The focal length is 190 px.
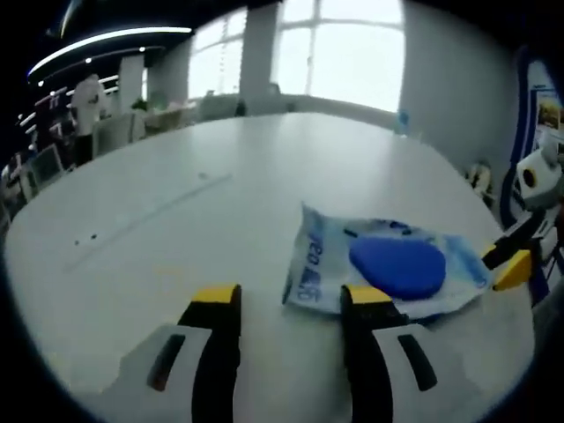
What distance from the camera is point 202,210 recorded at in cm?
20.2

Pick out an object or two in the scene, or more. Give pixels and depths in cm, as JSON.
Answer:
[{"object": "wipes pack", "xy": [388, 269], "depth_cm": 13.2}]

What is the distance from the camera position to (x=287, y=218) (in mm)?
203

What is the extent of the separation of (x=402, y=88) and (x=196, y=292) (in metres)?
2.250

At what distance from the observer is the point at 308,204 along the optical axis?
23.1cm

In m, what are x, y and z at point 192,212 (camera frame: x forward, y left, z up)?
(0.195, 0.112, -0.007)

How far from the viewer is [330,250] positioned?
0.152m

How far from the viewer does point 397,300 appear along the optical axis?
11.1cm

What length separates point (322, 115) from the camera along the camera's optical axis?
1513 millimetres

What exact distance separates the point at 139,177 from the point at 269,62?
2.661 metres

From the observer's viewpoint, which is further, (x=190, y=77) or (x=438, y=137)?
(x=190, y=77)

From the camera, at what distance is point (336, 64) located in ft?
5.588

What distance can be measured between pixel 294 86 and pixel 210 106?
112.2 cm

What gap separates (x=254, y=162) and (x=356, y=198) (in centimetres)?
19.7

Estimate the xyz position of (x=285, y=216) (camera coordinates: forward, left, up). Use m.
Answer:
(0.206, 0.005, -0.011)

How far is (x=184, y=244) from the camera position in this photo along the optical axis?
6.04 inches

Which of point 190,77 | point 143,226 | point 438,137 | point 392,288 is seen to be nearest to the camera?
point 392,288

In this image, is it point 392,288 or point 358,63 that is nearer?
point 392,288
